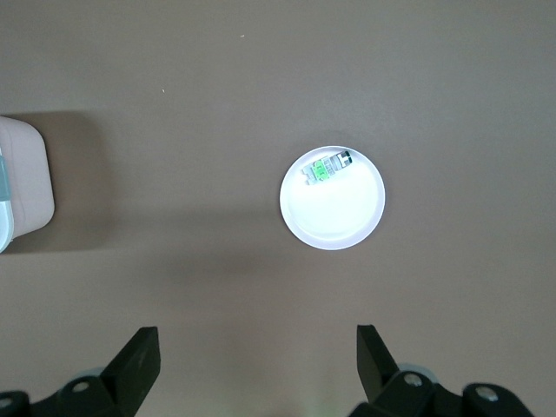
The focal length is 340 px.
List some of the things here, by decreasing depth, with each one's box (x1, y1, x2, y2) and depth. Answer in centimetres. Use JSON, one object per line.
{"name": "white round plate", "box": [280, 146, 385, 250], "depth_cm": 60.8}
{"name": "white plastic container", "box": [0, 116, 55, 253], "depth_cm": 54.2}

